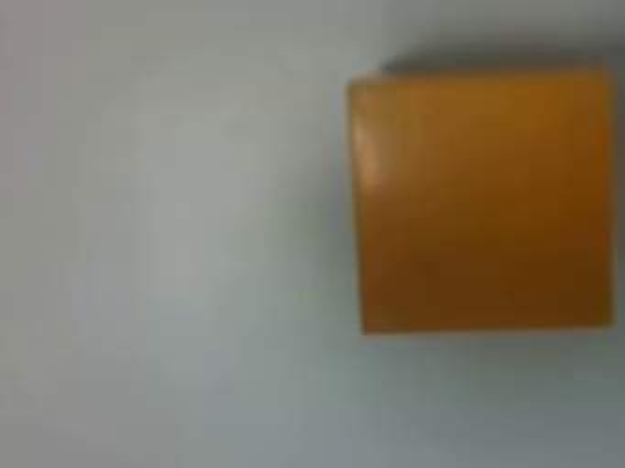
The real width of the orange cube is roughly 4cm.
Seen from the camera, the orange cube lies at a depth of 17cm.
